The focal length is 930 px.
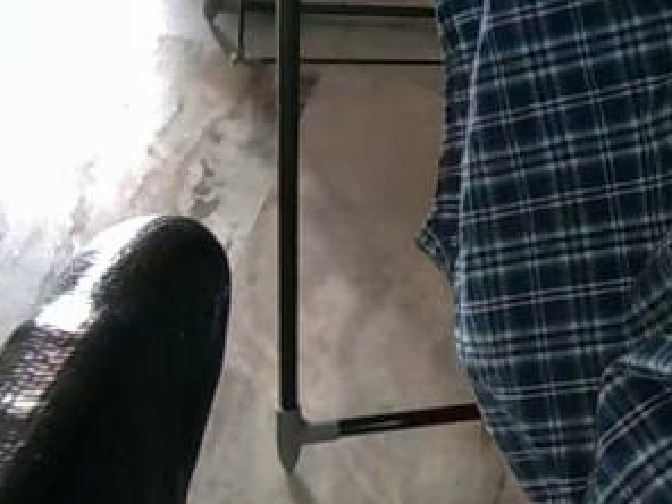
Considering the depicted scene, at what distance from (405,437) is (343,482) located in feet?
0.263

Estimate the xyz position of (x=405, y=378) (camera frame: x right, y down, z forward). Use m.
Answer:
(0.075, 0.134, 0.975)

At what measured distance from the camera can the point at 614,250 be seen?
285mm

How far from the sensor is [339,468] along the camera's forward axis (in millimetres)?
894

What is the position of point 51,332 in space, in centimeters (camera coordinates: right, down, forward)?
(-2.2, 0.6, 7.5)

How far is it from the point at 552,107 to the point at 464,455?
0.675 m

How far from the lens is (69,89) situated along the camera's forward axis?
1.240m

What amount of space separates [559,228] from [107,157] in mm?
937

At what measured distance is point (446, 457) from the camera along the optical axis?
0.912 meters

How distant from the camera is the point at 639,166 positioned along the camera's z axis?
279 millimetres

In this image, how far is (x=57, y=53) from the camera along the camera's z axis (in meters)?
1.292

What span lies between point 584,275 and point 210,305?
217 mm

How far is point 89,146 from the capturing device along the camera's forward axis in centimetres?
116.8

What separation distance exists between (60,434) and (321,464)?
2.796ft

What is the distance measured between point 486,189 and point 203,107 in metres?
0.980

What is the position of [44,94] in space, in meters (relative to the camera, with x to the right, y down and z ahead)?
(-0.372, -0.205, 1.231)

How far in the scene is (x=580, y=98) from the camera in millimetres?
288

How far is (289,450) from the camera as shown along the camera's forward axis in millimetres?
877
